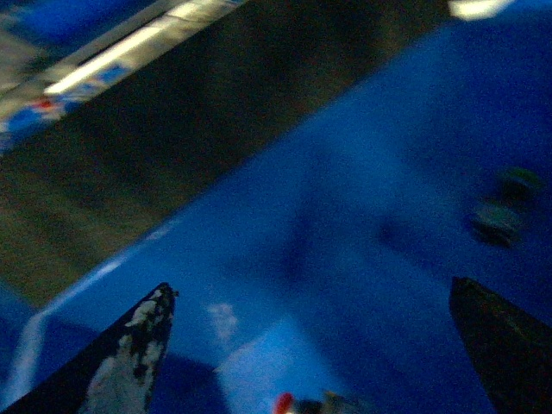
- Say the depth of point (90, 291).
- 24 cm
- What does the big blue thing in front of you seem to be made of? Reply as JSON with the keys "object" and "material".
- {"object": "big blue thing", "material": "plastic, by the look of it"}
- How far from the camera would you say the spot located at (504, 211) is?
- 31 cm
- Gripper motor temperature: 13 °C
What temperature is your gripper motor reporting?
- 13 °C
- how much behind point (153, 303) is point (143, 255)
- 16 cm
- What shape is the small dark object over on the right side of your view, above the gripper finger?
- Roundish, but blurred
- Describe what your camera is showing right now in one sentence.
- A dark, blurry view of a large blue surface that looks like a bin or tray, with a dark brownish area at the upper left, a small red spot near the bottom, and dark gripper fingers at the lower edges.
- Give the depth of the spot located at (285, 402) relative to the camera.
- 27 cm
